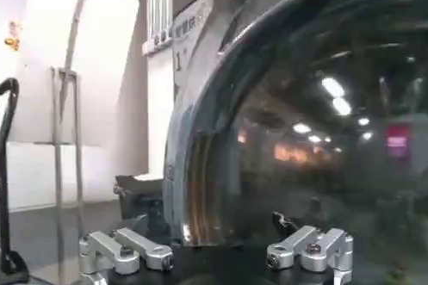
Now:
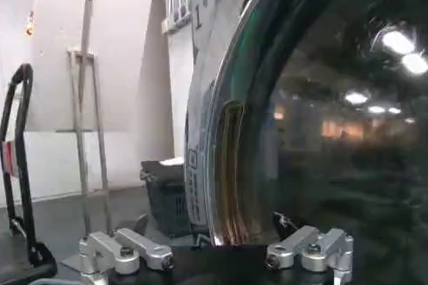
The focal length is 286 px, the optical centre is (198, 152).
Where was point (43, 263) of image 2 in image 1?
[16, 270]
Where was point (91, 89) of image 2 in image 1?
[72, 104]
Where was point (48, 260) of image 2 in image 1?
[22, 268]
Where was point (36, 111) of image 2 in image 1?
[17, 122]
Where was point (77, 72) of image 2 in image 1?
[60, 88]
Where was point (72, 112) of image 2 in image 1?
[52, 125]
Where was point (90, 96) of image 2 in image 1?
[71, 110]
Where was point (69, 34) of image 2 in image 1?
[54, 51]
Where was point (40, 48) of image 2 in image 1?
[25, 62]
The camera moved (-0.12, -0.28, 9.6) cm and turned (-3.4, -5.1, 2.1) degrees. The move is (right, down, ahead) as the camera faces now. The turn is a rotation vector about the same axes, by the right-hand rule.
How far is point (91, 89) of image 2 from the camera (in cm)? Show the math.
Same point in image 1: (72, 104)
Lens distortion: small
Corrected for the turn = (72, 104) rotated by (3.4, 5.1, -2.1) degrees = (98, 92)
Disparity in x = 98 − 91 = 7 px, too small to triangulate
Estimated depth ≈ 131.5 cm
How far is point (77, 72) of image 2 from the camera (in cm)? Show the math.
Same point in image 1: (60, 88)
Lens distortion: small
Corrected for the turn = (60, 88) rotated by (3.4, 5.1, -2.1) degrees = (86, 77)
Disparity in x = 86 − 77 = 9 px, too small to triangulate
Estimated depth ≈ 125.8 cm
